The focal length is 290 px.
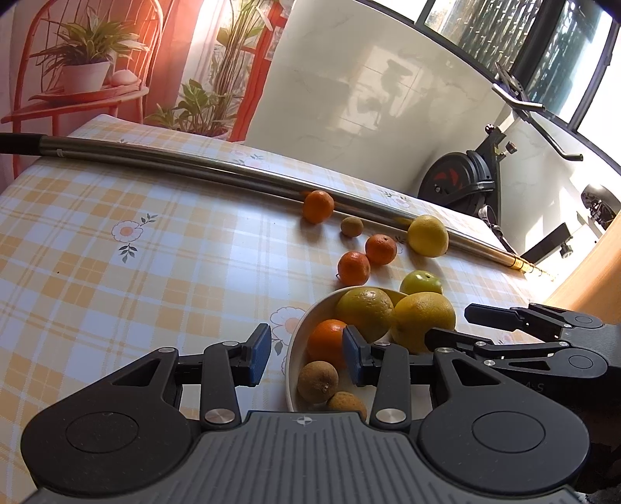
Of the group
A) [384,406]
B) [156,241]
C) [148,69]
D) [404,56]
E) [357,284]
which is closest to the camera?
[384,406]

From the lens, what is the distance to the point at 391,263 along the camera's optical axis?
35.3cm

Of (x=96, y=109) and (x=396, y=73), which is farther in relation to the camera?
(x=396, y=73)

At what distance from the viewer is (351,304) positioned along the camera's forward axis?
0.22 metres

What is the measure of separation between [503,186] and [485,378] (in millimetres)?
1554

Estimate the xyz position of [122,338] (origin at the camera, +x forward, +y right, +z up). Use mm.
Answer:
(170, -128, -53)

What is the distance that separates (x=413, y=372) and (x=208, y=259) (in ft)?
0.68

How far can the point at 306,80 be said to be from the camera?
1.17 meters

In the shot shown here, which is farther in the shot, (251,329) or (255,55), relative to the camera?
(255,55)

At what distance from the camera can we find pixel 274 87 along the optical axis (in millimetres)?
1169

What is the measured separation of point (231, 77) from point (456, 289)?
987mm

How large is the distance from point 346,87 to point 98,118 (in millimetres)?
1171

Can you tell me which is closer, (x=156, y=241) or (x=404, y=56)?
(x=156, y=241)

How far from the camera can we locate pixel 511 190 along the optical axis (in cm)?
117.5

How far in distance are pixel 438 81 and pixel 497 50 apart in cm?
66.1

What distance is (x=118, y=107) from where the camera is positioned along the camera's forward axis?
2.036ft

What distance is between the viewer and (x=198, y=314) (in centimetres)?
21.0

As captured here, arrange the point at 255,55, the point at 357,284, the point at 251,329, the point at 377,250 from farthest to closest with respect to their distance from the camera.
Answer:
the point at 255,55 > the point at 377,250 > the point at 357,284 > the point at 251,329

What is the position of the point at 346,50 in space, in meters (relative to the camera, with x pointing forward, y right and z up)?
(1.080, 0.192, 0.986)

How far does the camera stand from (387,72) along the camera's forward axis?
1165 mm

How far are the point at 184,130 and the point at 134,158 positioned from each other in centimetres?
71.6

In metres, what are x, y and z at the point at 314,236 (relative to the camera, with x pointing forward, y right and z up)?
(0.335, 0.011, 0.030)

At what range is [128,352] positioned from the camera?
0.17 m
